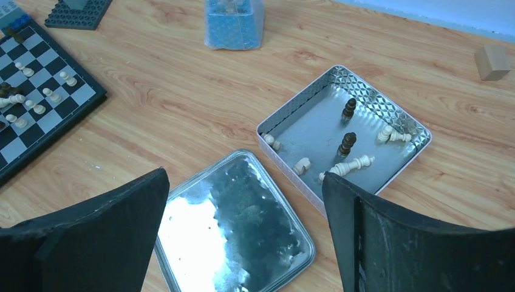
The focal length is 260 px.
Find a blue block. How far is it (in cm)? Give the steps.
Position in the image: (235, 21)
Opposite edges: (206, 24), (263, 24)
Size in pixels = 263 - 206 = 57 px
Actual size ≈ 10.2 cm
Distance = focal length × actual size / size in pixels = 260 × 10.2 / 57 = 46.5 cm
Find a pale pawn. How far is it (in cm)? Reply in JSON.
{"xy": [303, 165], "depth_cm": 36.9}
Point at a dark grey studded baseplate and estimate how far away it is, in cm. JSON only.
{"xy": [65, 17], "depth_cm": 58.4}
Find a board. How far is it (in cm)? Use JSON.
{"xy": [40, 53], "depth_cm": 52.8}
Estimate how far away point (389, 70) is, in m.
0.438
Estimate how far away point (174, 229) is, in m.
0.371
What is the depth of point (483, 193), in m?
0.344
